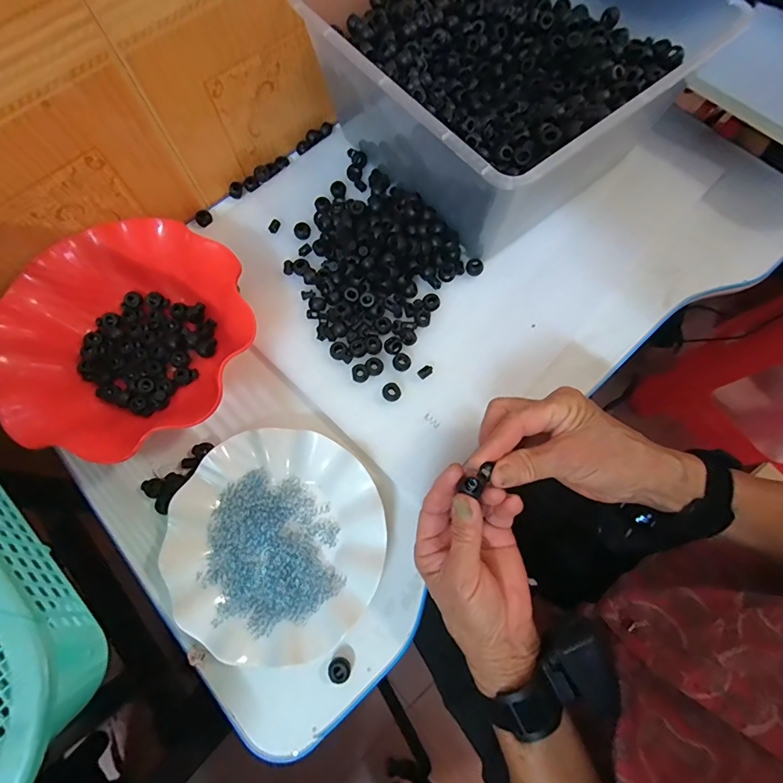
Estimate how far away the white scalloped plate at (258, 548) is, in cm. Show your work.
Edges: (271, 427), (271, 667)
Actual span ~ 20.5 cm
Span in pixels = 667 - 427 = 240 px
Focal length ~ 420 px
Depth = focal length * actual span / span in pixels = 420 * 20.5 / 240 = 35.9 cm
